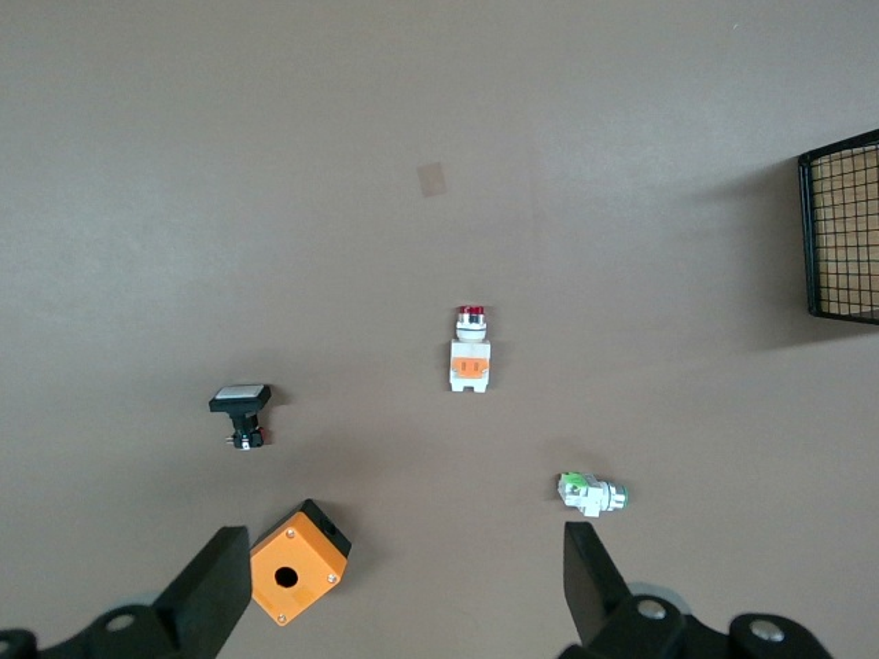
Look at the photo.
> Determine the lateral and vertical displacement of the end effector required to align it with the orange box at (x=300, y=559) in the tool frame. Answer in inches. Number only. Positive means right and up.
(-4.9, -6.9)
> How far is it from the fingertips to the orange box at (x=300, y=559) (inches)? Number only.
15.1
